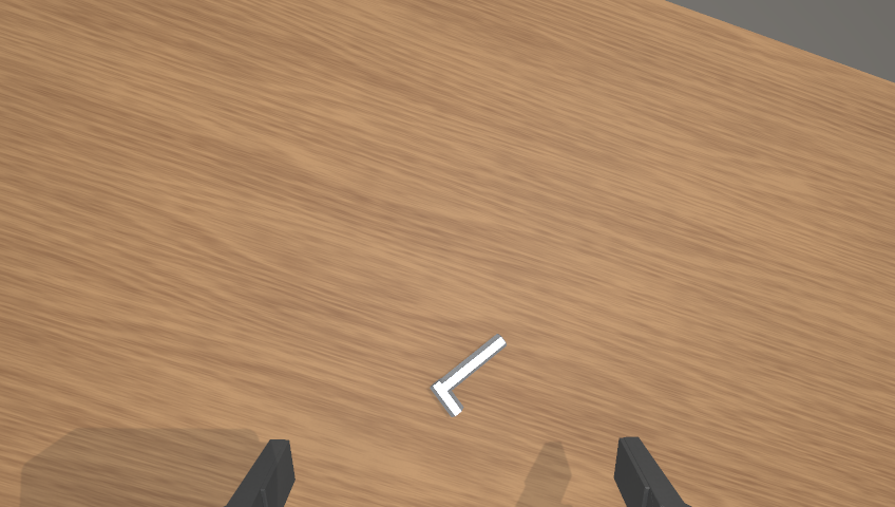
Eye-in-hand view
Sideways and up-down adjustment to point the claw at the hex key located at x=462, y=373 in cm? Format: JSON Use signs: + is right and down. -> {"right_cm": 0.4, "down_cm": -1.3}
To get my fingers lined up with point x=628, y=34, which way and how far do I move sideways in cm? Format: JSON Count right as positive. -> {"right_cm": 8.0}
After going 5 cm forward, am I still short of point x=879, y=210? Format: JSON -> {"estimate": true}
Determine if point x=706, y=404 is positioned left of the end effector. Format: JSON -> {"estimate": false}
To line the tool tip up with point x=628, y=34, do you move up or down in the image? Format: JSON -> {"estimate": "up"}
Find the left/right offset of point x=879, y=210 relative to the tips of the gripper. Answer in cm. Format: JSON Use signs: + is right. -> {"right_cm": 19.3}
